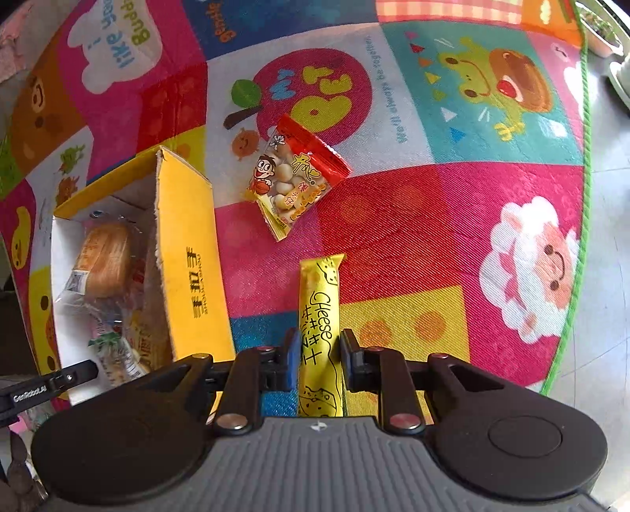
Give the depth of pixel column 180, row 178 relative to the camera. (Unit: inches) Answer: 7.3 in
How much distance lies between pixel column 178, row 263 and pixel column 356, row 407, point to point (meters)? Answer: 0.164 m
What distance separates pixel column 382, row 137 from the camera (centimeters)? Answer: 22.4 cm
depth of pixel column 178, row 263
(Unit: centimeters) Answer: 16.9 cm
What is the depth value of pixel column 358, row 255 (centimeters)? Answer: 22.0 cm
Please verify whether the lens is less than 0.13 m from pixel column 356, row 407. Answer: No
